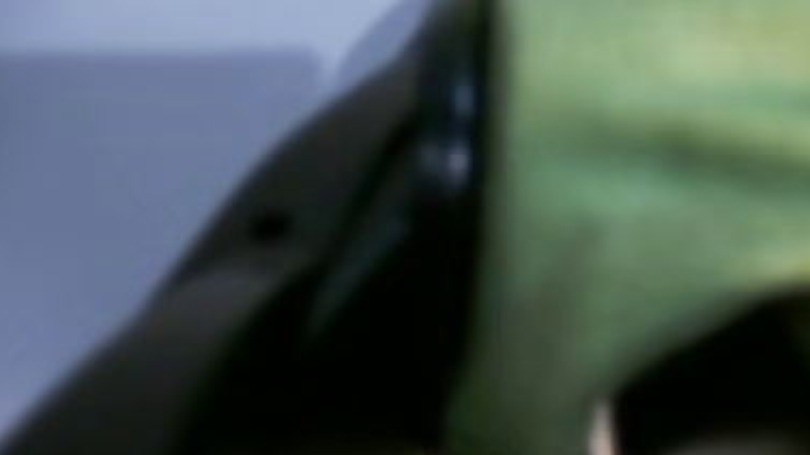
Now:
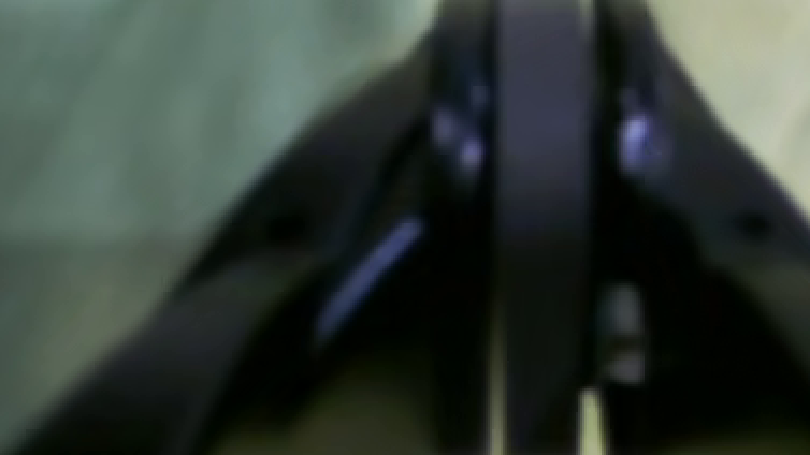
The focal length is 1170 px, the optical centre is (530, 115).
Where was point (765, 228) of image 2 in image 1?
on the gripper
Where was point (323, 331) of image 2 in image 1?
on the gripper
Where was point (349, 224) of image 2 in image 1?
on the gripper
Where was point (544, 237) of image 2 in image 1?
moved
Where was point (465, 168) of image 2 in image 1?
on the gripper
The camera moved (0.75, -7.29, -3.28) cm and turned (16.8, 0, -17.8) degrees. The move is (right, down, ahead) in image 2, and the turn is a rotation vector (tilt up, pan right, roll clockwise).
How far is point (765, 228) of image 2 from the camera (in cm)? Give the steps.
Same point in image 1: it moves with the camera, so can't triangulate
Depth by eye ≈ 8.8 cm
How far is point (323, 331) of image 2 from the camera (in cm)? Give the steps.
Same point in image 1: it moves with the camera, so can't triangulate
Depth by eye ≈ 8.0 cm
